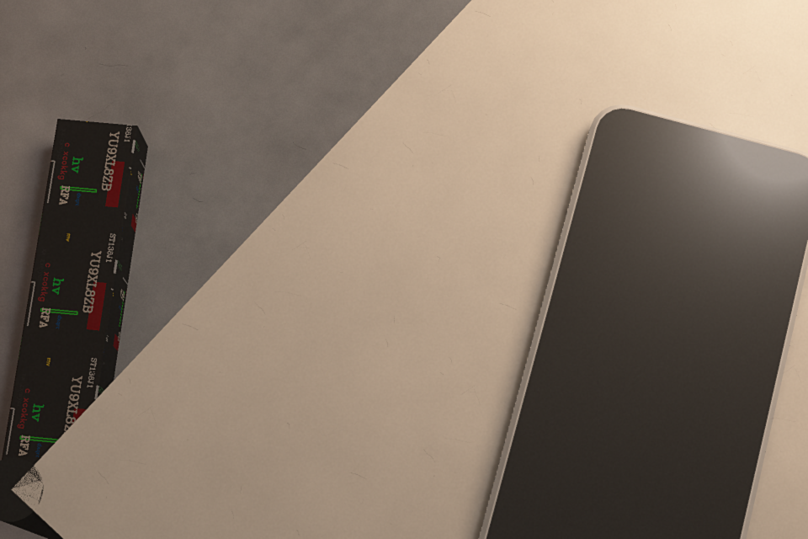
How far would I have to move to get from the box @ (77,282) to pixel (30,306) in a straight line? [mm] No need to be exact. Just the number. 27
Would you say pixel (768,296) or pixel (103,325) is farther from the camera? pixel (103,325)
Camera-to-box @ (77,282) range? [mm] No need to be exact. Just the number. 805
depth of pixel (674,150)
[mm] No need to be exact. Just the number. 471
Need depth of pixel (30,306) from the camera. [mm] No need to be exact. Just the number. 801
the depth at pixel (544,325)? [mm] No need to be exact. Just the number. 457
